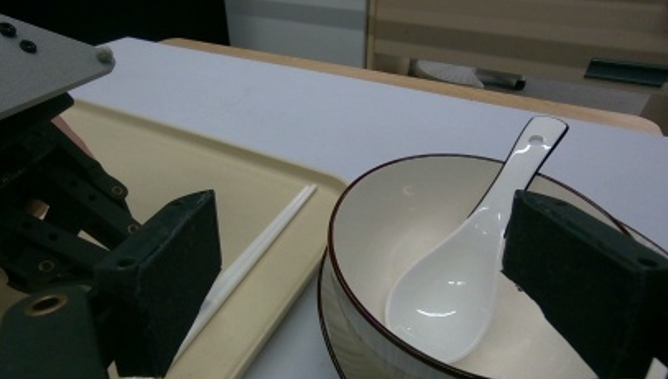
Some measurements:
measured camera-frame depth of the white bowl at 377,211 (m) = 0.175
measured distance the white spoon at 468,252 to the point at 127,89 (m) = 0.448
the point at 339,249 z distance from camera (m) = 0.148
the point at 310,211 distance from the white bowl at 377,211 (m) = 0.082
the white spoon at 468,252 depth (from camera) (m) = 0.166
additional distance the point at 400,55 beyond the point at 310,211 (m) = 1.167
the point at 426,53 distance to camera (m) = 1.365
